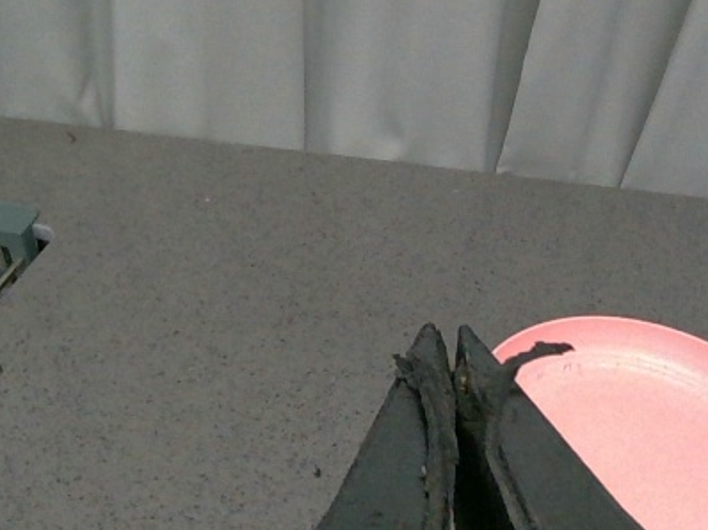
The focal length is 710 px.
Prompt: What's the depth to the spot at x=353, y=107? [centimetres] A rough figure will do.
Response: It's roughly 72 cm from the lens.

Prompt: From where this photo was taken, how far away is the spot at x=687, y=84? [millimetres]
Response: 626 mm from the camera.

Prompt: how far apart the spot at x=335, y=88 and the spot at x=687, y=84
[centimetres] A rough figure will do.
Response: Straight line: 33 cm.

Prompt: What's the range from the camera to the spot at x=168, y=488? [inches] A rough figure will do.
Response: It's 16 in away.

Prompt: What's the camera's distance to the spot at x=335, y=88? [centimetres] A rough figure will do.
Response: 71 cm from the camera.

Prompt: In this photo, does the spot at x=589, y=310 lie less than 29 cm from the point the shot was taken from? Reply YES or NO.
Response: NO

